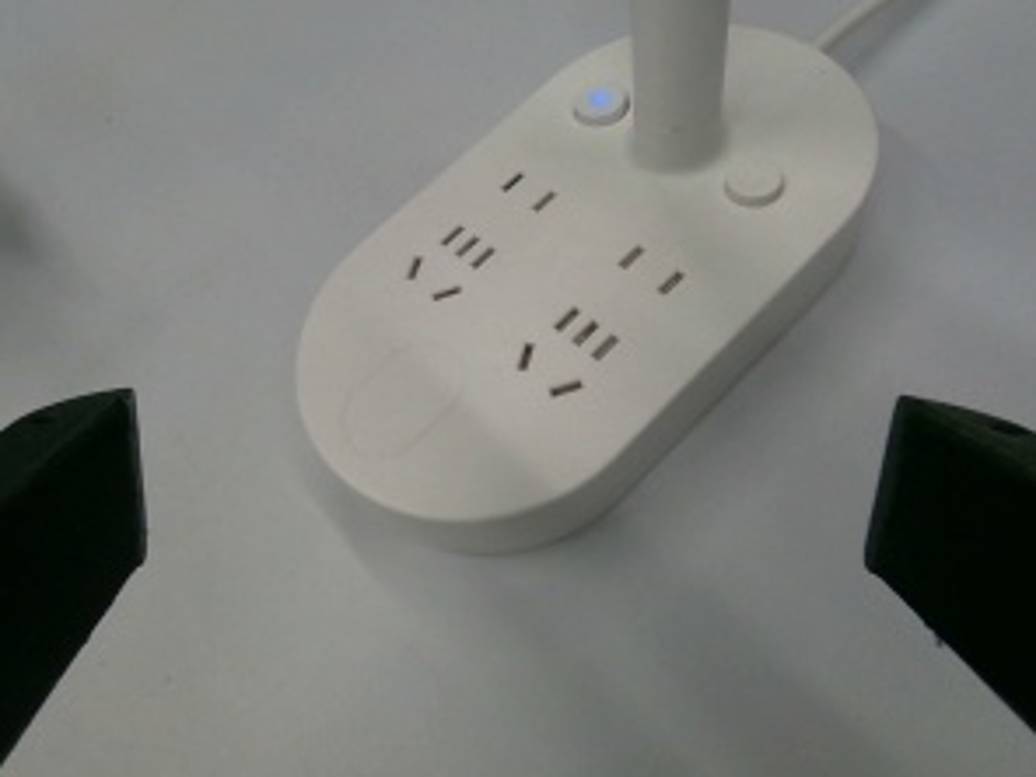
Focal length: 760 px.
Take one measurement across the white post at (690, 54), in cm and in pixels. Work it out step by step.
Real size: about 2.1 cm
Edges: (635, 54), (726, 54)
Size in the image = 726 - 635 = 91 px
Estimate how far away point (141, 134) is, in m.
0.329
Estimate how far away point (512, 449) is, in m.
0.180
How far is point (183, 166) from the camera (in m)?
0.311
